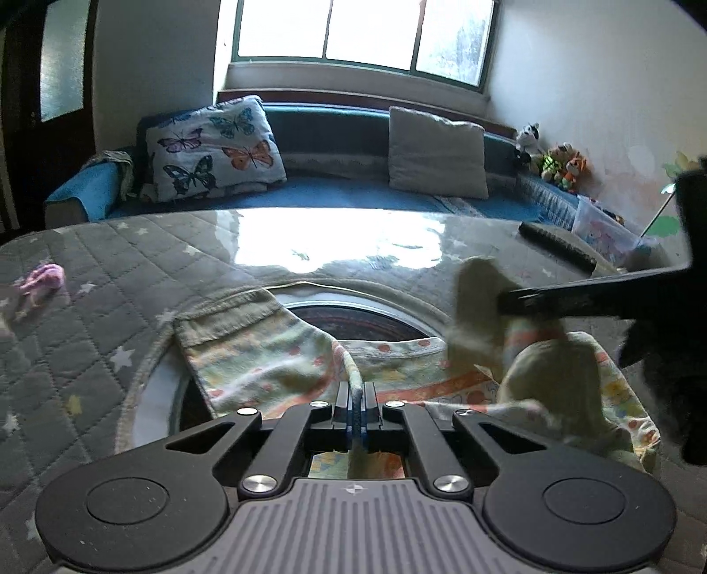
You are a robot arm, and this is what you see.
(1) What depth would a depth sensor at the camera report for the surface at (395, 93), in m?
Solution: 2.08 meters
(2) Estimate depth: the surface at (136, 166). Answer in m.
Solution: 1.21 meters
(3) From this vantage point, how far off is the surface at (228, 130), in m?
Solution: 1.26 meters
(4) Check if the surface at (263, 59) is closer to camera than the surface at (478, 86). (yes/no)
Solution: Yes
